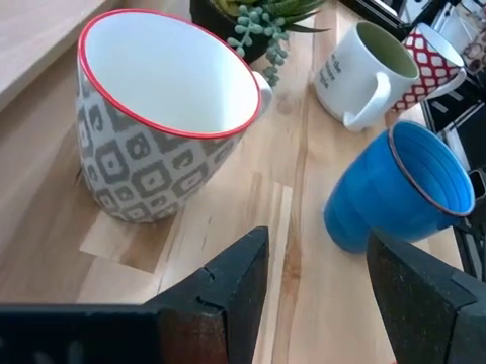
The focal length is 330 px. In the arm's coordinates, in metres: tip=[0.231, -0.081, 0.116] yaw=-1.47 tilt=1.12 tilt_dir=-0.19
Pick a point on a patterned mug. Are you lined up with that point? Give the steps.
Patterned mug: at (159, 127)
Spot straight below the gripper: (202, 336)
Gap right in the picture ≈ -0.061 m
Gap up in the picture ≈ 0.046 m
Picture right, in the arm's axes = (cos(yaw), sin(yaw)) = (cos(-1.47), sin(-1.47)) = (0.101, -0.995)
Picture up, in the arm's axes = (-sin(yaw), cos(yaw)) = (0.995, 0.101)
Move = gap right · picture right + gap up · picture up = -0.061 · (0.101, -0.995) + 0.046 · (0.995, 0.101) = (0.040, 0.065) m
New position = tip + move = (0.231, -0.081) + (0.040, 0.065) = (0.271, -0.016) m
Distance to move = √(0.040² + 0.065²) = 0.076 m
Lined up (within 0.02 m)? 0.076 ≥ 0.02, so no
